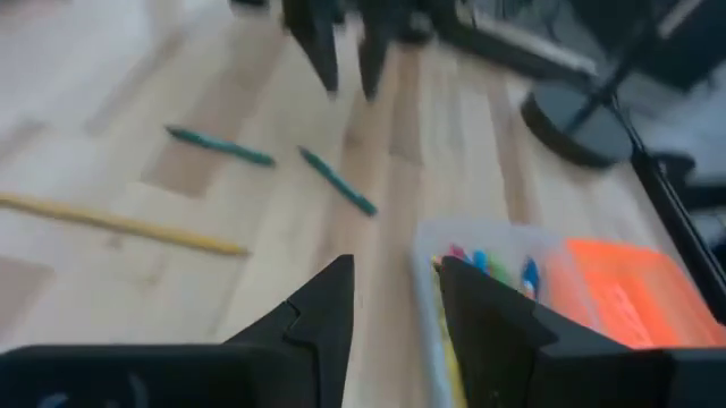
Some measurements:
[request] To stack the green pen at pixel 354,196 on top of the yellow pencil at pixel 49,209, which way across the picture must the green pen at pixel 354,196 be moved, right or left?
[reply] Left.
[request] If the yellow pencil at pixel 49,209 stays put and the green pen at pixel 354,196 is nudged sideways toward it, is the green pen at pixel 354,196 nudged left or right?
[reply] Left.
